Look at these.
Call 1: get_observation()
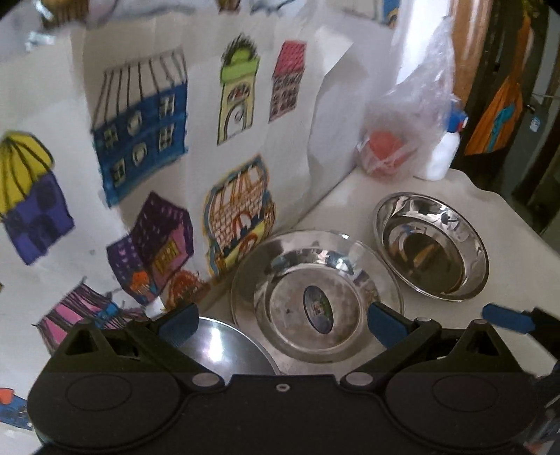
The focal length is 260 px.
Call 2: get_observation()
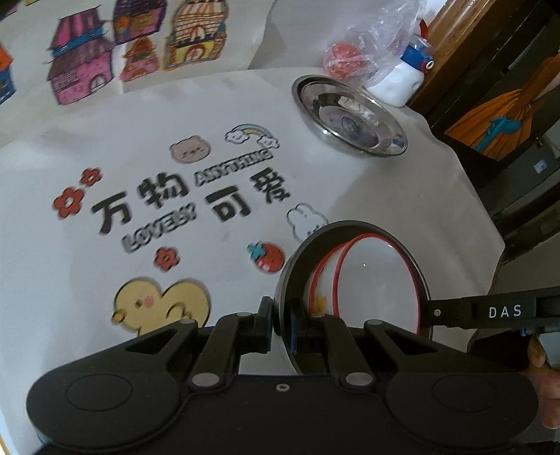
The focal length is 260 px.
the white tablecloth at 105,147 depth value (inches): 7.9
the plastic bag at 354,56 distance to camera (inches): 13.9
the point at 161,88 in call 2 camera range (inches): 10.2
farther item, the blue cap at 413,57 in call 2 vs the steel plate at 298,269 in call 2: blue cap
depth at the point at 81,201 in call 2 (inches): 6.8
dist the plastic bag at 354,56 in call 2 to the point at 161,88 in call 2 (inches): 12.4
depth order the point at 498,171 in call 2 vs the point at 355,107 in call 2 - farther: point at 498,171 in call 2
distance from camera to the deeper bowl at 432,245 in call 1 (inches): 11.6
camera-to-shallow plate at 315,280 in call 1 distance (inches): 10.4
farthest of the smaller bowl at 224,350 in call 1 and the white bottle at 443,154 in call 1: white bottle
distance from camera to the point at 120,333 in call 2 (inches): 5.9
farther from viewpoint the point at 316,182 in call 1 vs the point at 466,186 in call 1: point at 466,186 in call 1
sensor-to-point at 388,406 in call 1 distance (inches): 1.9
